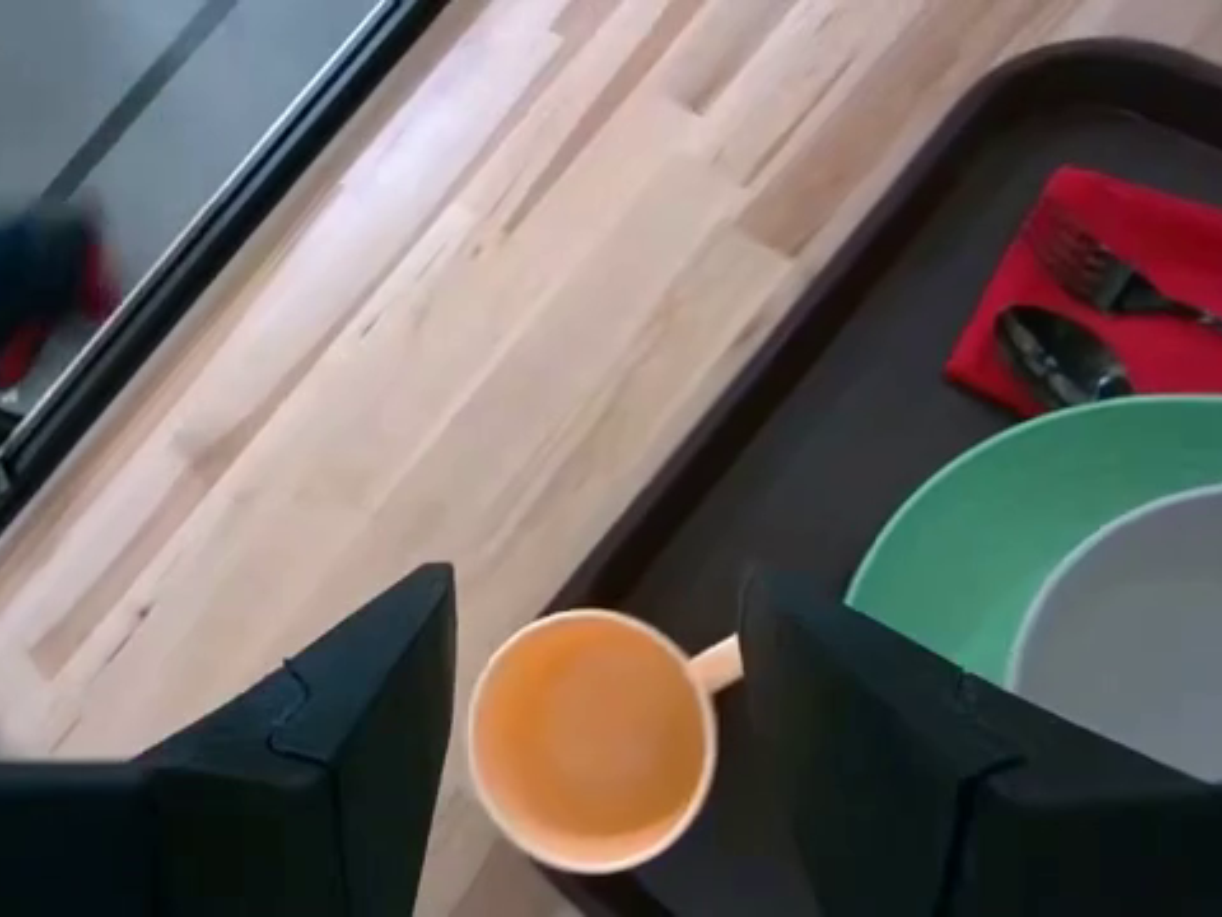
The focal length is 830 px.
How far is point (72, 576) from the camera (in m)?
0.46
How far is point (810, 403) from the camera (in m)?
0.38
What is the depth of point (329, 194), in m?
0.49
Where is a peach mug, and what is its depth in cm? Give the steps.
Location: (586, 734)
Edge pixels: (470, 717), (717, 766)
Apparent size = sqrt((717 - 470)**2 + (766 - 717)**2) = 252 px
True size ~ 8.6 cm
Depth = focal length * true size / apparent size = 830 * 8.6 / 252 = 28.3 cm
